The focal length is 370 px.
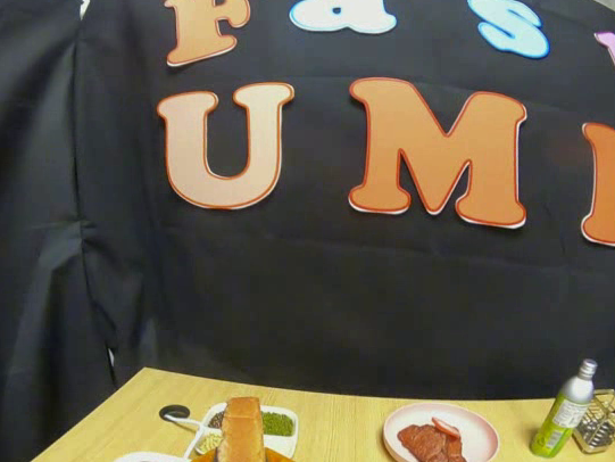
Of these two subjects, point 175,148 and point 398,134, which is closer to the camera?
point 398,134

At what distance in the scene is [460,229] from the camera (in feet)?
2.283

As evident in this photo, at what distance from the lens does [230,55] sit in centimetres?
75.2

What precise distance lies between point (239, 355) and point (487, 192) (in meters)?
0.690

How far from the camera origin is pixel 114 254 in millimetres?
840

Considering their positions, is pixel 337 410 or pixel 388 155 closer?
pixel 337 410

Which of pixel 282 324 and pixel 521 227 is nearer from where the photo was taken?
pixel 521 227

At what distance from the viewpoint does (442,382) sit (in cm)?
72.5

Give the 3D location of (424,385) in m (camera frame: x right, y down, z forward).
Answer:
(0.275, 0.372, 0.733)

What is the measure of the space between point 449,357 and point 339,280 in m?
0.310

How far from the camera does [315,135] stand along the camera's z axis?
2.398ft

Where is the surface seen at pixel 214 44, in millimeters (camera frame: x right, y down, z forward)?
(-187, -514, 756)

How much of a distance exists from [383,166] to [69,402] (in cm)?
96.7

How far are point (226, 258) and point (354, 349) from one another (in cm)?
36.1

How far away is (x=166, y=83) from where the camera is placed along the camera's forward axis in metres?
0.790

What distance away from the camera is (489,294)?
0.695m

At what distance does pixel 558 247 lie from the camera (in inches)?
25.85

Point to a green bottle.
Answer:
(564, 412)

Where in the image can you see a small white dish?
(282, 444)
